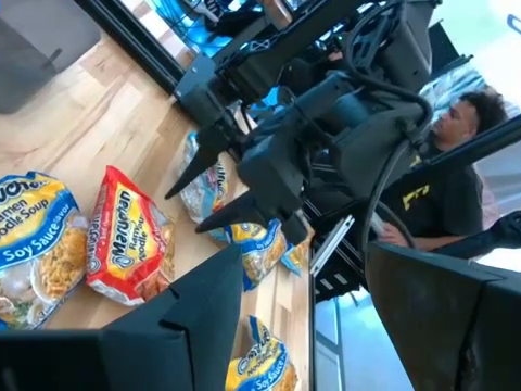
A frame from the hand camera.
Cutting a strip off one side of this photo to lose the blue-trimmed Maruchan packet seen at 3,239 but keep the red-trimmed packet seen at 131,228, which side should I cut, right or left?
Left
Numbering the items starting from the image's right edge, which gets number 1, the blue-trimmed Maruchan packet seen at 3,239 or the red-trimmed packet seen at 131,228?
The red-trimmed packet
